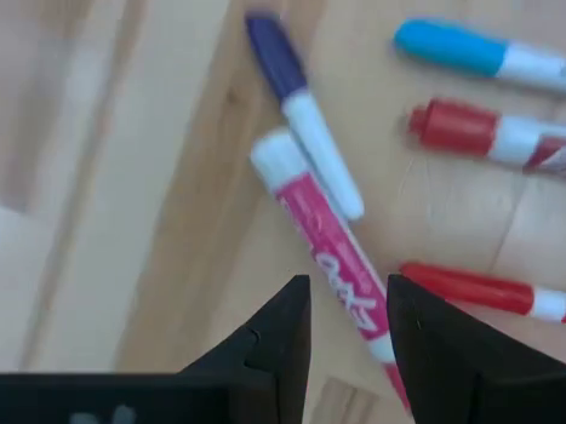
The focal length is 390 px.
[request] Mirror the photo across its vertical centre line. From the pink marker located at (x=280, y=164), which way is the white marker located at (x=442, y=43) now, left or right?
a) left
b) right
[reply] a)
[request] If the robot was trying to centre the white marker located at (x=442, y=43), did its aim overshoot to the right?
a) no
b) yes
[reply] a)
